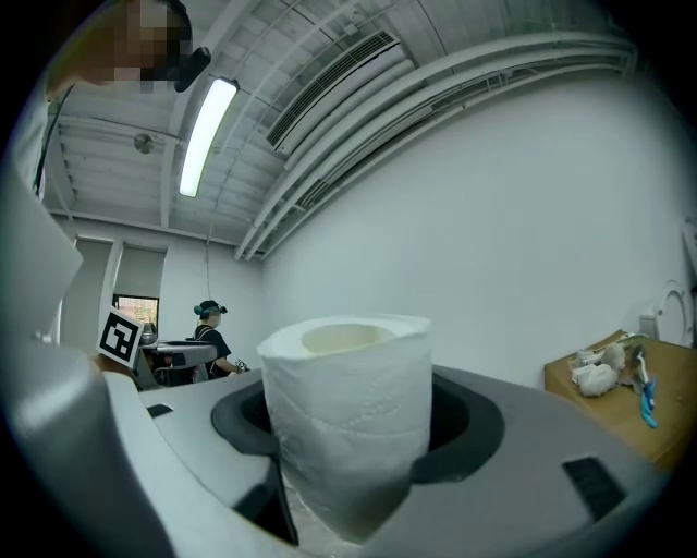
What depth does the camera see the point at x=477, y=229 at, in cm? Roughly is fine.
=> 86
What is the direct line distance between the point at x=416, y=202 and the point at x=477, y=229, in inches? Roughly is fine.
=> 19
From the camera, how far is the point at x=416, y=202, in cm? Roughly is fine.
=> 115
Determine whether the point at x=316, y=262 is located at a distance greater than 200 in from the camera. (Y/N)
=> N
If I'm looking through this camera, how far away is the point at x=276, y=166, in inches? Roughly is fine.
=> 62
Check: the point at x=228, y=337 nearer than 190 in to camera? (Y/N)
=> Y
